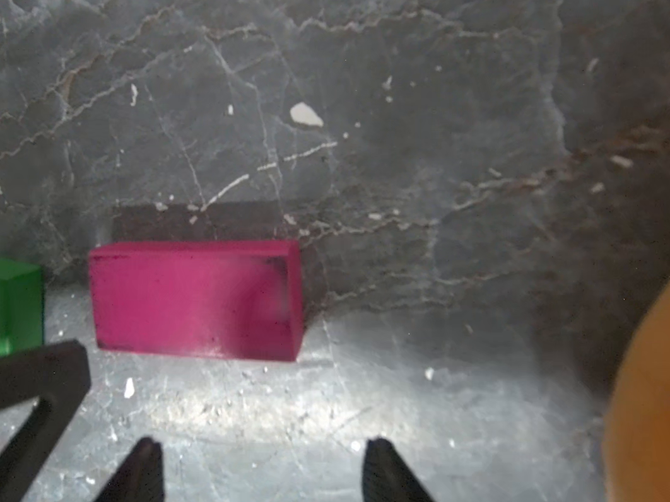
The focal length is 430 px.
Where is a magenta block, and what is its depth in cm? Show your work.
Location: (195, 301)
Opposite edges: (196, 242), (196, 355)
Apparent span = 355 - 242 = 113 px
Real span ~ 2.9 cm
Distance = focal length * real span / apparent span = 430 * 2.9 / 113 = 11.0 cm
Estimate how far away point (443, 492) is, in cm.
12.1
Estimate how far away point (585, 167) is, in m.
0.102
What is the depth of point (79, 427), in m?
0.151
